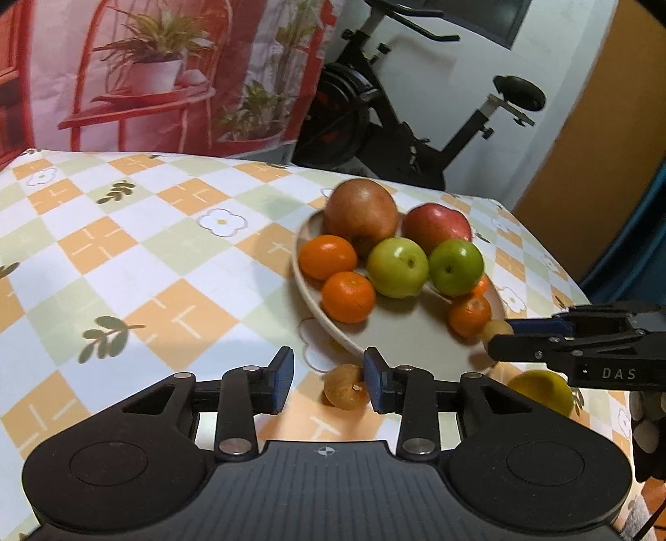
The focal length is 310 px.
1. In this picture, how far from the camera is the spot at (310, 76), in cm? Reply in plain English.
In camera coordinates, the spot at (310, 76) has a depth of 100.8 cm.
2. Which one is closer up, the tablecloth at pixel (125, 258) or the spot at (521, 190)? Reply in plain English.
Of the tablecloth at pixel (125, 258) and the spot at (521, 190), the lower depth value goes to the tablecloth at pixel (125, 258).
3. distance from camera to the spot at (520, 129), in cm? Reply in plain English.
The distance from the camera to the spot at (520, 129) is 105.7 cm.
4. Let me check the distance from the spot at (466, 356) to the spot at (542, 353). Answer in cm. Reply in plain English.
Between the spot at (466, 356) and the spot at (542, 353), the distance is 7.8 cm.
5. Tell me how far into the scene the spot at (542, 353) sits, measured from the camera. Answer in cm. Reply in plain English.
The estimated depth of the spot at (542, 353) from the camera is 15.2 cm.
6. Tell me how far into the scene the spot at (532, 361) sits, measured from the camera. Answer in cm. Reply in plain English.
The spot at (532, 361) appears at a camera distance of 15.8 cm.
